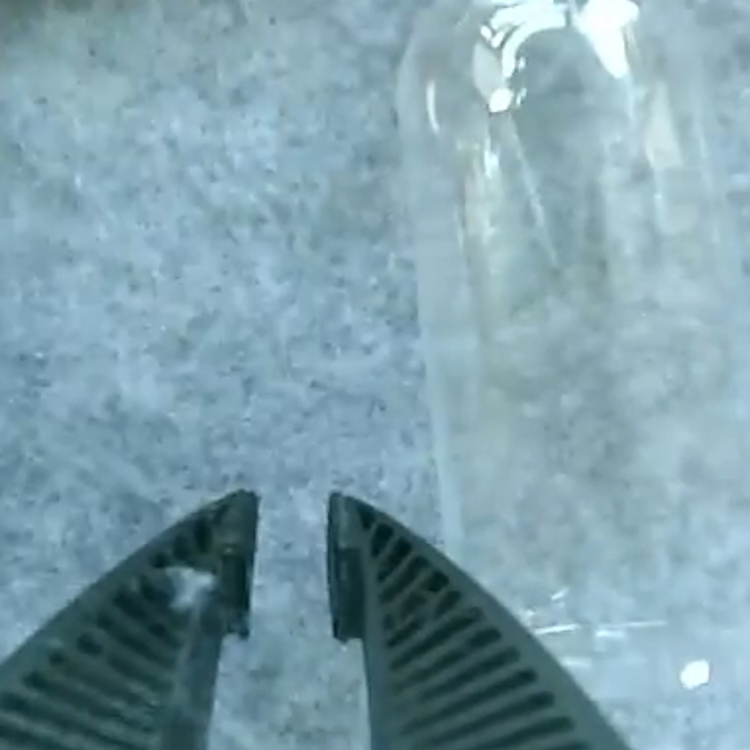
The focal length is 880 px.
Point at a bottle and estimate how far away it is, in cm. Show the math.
Pixel: (605, 474)
Edges: (422, 315), (737, 263)
Size in the image = sqrt((737 - 422)^2 + (315 - 263)^2) = 319 px
Physical size: about 5.1 cm
Distance = focal length * physical size / size in the image = 880 * 5.1 / 319 = 14.1 cm
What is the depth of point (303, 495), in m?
0.136
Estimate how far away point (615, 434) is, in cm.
13.8
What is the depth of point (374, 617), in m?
0.103
